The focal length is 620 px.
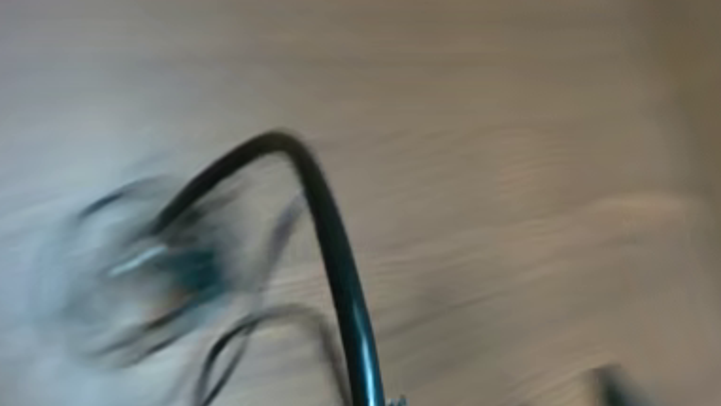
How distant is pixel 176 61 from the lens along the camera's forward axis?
556mm

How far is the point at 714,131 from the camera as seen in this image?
0.878 metres

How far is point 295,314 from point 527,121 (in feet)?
1.274

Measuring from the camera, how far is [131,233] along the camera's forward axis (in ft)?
1.649

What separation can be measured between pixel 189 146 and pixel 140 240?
0.094 metres

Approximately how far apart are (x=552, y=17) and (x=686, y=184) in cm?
31.9

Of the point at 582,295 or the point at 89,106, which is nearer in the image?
the point at 89,106

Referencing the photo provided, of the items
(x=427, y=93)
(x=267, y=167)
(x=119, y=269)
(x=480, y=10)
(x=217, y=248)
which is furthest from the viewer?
(x=480, y=10)

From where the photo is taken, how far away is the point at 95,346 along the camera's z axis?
0.470 metres

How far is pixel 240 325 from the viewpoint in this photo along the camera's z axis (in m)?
0.526

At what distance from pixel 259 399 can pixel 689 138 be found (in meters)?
0.748

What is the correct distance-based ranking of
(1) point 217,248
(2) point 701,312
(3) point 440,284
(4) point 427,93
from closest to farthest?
(1) point 217,248 < (3) point 440,284 < (4) point 427,93 < (2) point 701,312

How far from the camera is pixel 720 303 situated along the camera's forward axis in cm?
86.0

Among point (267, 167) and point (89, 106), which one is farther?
point (267, 167)

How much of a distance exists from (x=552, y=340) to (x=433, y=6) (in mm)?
411

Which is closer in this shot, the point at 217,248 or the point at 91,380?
the point at 91,380

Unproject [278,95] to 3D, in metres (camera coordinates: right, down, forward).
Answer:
(-0.078, -0.103, 0.597)

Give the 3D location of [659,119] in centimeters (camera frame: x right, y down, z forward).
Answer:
(44.1, -12.2, 89.0)

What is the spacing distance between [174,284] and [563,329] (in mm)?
442

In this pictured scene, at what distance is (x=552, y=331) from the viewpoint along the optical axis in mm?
692

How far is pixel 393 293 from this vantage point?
606 mm

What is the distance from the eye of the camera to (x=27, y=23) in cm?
50.4

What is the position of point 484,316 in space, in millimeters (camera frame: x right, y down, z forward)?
(133, 122, 651)
